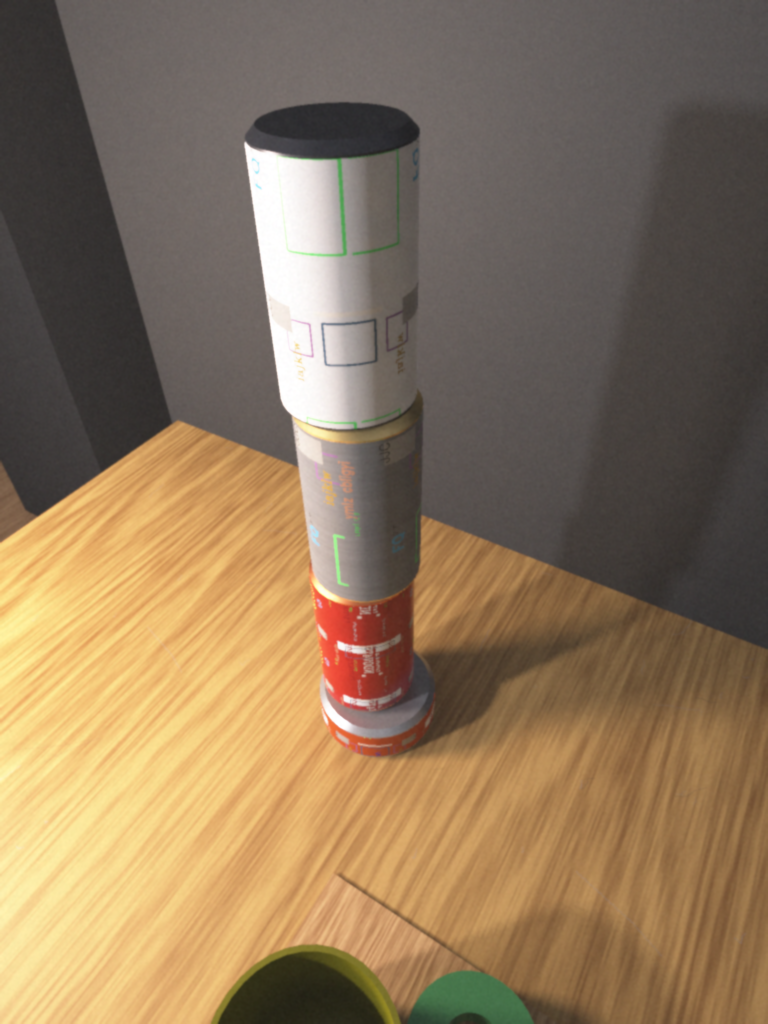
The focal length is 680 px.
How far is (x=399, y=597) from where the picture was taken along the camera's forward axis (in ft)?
1.35

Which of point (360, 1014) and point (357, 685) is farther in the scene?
point (357, 685)

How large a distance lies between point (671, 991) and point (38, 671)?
496 millimetres

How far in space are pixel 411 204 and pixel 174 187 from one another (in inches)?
16.97

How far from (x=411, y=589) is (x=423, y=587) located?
193 mm

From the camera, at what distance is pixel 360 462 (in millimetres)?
324

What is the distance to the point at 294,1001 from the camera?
0.38m

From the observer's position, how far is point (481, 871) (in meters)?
0.43

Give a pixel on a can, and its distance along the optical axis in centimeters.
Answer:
(340, 258), 25.6 centimeters

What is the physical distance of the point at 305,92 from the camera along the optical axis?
485mm

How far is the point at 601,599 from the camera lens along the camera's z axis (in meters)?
0.60

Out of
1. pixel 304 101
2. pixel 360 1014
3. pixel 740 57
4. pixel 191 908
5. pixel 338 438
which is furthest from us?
pixel 304 101

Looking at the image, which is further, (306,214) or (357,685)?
(357,685)

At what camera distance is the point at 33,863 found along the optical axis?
0.44 metres

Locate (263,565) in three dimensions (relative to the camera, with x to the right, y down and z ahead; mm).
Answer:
(-113, 50, 639)

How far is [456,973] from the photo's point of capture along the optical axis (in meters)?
0.38

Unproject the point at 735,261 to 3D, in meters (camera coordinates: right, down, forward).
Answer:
(0.208, -0.148, 0.403)

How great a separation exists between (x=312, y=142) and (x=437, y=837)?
409 mm
